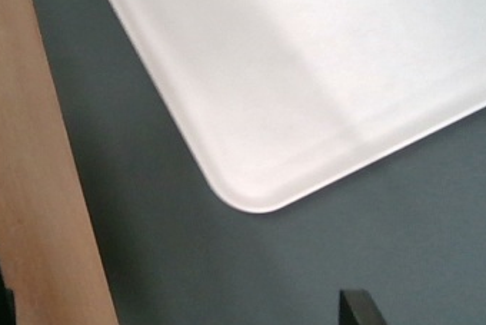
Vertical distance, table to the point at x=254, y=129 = 0.0 centimetres.
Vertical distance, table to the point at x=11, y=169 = 19.1 centimetres.
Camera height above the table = 35.3 centimetres.
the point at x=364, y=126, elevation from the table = 0.0 centimetres.
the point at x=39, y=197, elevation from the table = 18.0 centimetres.
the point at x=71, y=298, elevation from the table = 18.1 centimetres.
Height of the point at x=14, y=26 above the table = 16.1 centimetres.
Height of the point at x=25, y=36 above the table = 15.5 centimetres.
